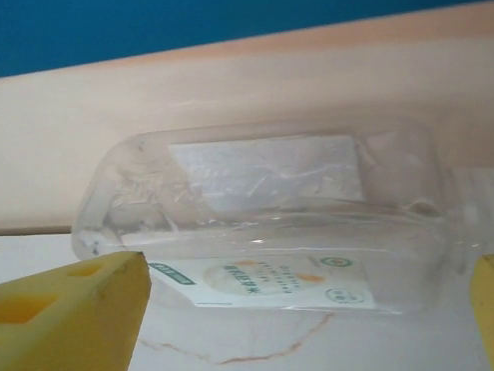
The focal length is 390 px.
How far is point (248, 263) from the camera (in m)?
0.146
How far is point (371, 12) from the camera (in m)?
0.111
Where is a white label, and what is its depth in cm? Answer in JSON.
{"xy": [271, 281], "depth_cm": 15.6}
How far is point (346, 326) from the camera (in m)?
0.182
